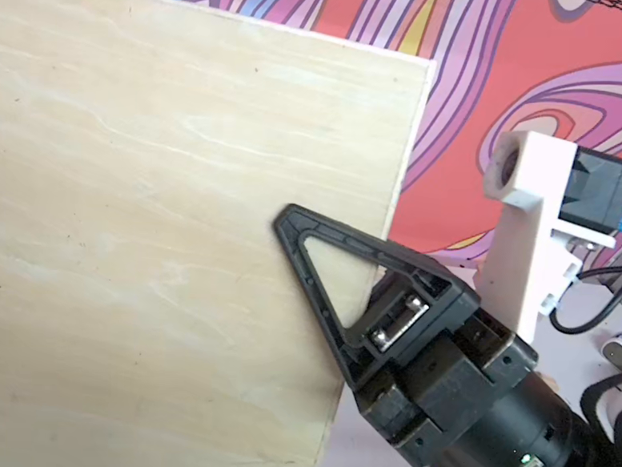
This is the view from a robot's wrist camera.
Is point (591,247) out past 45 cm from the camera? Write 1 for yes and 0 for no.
0
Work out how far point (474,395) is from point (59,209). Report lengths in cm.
20 cm
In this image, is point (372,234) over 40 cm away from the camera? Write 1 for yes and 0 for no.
0
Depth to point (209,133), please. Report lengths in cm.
26 cm
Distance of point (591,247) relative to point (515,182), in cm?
4 cm
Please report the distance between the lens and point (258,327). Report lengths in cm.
28 cm
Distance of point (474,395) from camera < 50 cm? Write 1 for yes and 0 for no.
1
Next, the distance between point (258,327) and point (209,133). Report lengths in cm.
9 cm
